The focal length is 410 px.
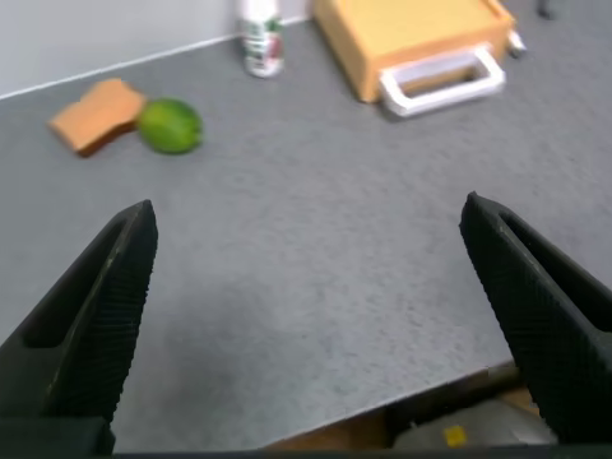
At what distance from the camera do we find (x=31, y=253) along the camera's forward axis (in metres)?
0.459

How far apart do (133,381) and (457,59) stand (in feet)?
1.761

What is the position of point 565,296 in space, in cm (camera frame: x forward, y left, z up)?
(8.2, -5.0, -1.3)

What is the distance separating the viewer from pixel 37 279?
44.4cm

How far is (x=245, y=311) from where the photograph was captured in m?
0.429

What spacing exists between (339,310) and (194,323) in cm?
15.1

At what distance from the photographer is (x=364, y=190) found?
498mm

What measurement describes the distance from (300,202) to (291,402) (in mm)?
221

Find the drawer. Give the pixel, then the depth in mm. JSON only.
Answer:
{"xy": [412, 31], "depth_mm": 522}

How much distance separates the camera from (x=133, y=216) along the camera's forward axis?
0.336 feet

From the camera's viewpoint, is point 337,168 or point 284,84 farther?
point 284,84

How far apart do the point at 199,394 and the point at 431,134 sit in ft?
1.349

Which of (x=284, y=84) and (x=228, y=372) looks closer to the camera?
(x=228, y=372)

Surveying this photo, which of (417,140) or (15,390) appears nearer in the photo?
(15,390)

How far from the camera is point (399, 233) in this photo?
1.547ft

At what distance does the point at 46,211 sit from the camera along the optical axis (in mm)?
486

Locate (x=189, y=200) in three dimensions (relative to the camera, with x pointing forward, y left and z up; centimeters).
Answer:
(49.3, 14.2, 3.5)

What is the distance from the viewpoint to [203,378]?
0.397m
